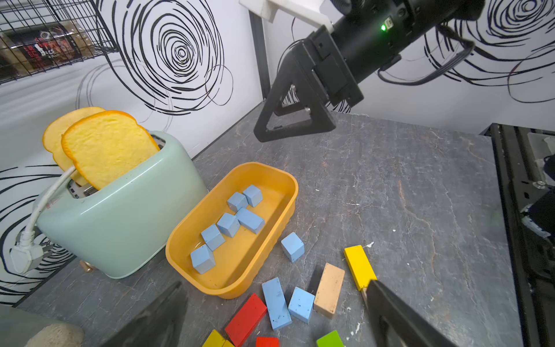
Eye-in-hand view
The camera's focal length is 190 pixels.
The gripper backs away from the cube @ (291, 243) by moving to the left.
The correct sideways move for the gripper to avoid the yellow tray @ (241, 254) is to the right.
